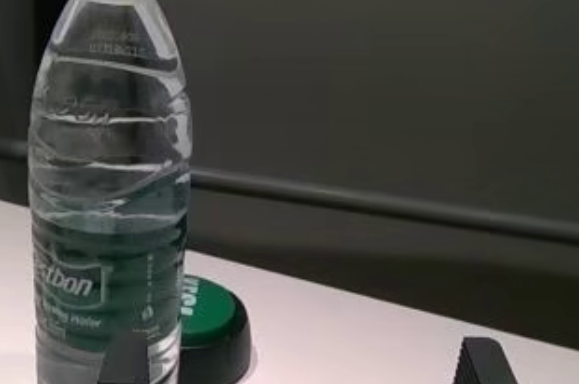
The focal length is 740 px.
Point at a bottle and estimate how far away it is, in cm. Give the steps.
Pixel: (112, 183)
Endpoints: (28, 189), (189, 189)
Size in the image = 189 - 28 = 161 px
Actual size ~ 5.8 cm
Depth = focal length * actual size / size in the image = 740 * 5.8 / 161 = 26.7 cm
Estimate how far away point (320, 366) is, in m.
0.41
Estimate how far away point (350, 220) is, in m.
0.96
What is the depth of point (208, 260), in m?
0.52
